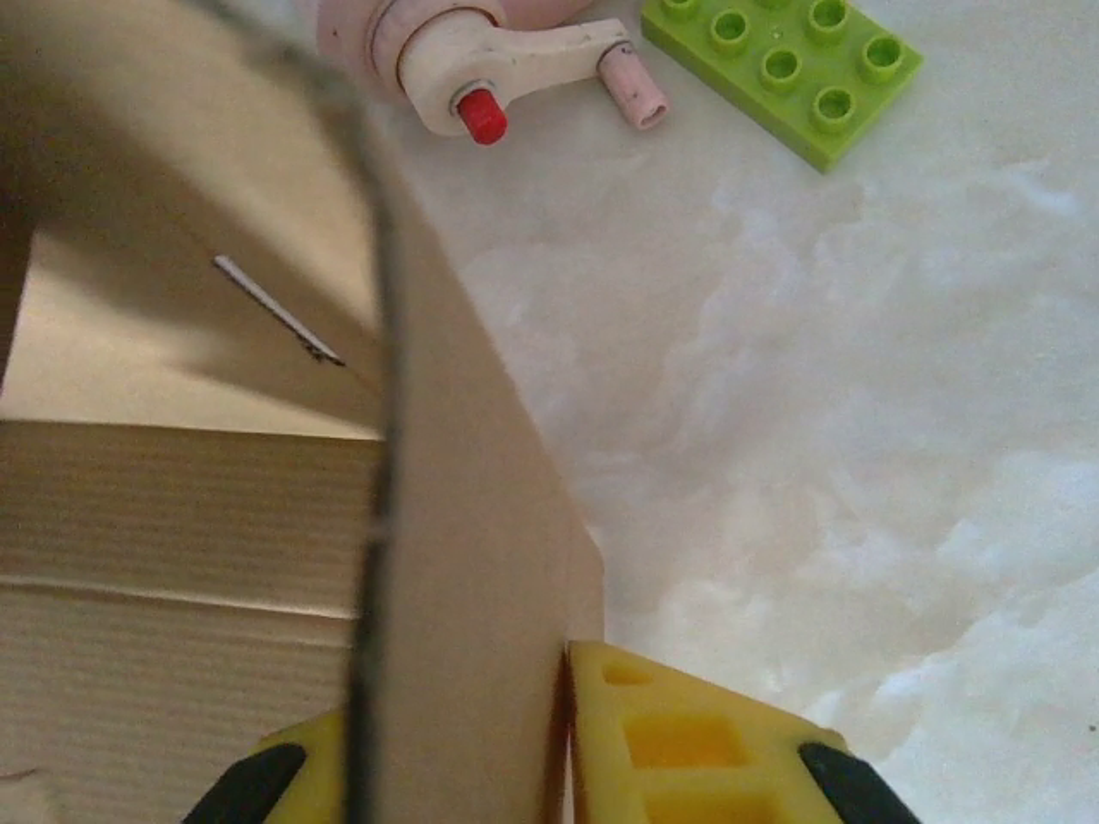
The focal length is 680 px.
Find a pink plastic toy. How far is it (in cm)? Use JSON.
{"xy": [459, 59], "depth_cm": 14.8}
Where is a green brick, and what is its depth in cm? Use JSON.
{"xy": [807, 67], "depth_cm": 16.1}
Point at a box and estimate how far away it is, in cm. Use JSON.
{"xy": [189, 455], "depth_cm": 17.6}
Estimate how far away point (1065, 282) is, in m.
0.156
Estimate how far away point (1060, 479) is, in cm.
15.2
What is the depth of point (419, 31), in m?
0.149
